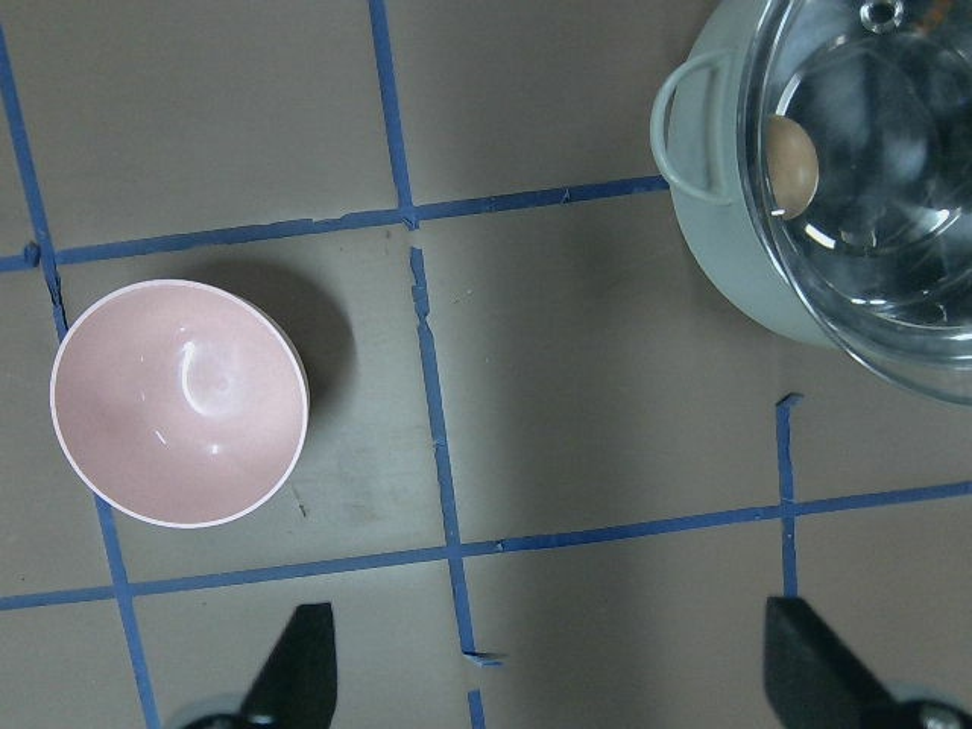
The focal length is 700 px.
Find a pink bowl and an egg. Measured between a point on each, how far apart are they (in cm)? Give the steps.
Pink bowl: at (179, 403), depth ~ 46.6 cm
Egg: at (792, 152), depth ~ 38.2 cm
Difference across the image ~ 39.5 cm
Depth difference = 46.6 - 38.2 = 8.4 cm
Distance = sqrt(difference across the image**2 + depth difference**2) = sqrt(39.5**2 + 8.4**2) = 40.4 cm
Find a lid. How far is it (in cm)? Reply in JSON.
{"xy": [869, 75], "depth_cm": 41.3}
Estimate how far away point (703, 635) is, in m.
0.517
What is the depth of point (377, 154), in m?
0.454
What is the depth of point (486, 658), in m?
0.518
